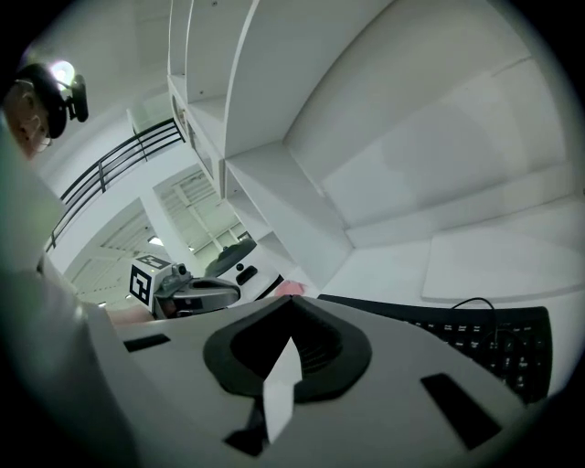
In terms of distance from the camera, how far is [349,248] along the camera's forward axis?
502 millimetres

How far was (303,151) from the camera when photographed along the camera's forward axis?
0.44 metres

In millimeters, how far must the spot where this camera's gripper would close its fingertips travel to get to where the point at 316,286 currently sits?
340

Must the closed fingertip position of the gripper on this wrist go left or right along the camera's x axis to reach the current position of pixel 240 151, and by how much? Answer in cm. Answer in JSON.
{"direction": "left", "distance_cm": 15.0}

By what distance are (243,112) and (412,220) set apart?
48.5cm

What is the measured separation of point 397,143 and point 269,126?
0.34 m

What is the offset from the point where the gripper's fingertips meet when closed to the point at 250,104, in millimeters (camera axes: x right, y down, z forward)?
(-81, -323, 121)

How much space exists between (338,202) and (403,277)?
1.011 feet

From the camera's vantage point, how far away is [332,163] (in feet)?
1.29

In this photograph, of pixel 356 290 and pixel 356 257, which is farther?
pixel 356 257

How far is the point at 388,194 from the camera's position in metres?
0.32

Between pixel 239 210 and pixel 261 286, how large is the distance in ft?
1.95

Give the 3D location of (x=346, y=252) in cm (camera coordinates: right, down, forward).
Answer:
(20.4, 8.1, 49.2)

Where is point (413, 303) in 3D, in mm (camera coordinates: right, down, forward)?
(225, 134, 190)

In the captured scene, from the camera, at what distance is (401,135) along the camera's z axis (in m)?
0.22

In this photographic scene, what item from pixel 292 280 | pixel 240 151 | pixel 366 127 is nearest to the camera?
pixel 366 127

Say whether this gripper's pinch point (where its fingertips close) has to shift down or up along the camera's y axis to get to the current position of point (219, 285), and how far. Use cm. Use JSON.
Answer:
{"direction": "down", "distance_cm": 4.6}

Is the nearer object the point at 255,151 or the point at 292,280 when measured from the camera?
the point at 255,151

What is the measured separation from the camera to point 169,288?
0.552ft

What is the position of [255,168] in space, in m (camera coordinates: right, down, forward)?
(-0.114, -0.194, 0.402)

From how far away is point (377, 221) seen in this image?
15.19 inches

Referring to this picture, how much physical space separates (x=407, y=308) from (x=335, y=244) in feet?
1.04

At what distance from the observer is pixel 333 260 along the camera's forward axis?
45.6 cm

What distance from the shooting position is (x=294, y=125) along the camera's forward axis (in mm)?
394

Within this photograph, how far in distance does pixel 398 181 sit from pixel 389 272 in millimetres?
228

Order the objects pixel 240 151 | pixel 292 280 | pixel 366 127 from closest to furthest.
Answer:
pixel 366 127
pixel 240 151
pixel 292 280
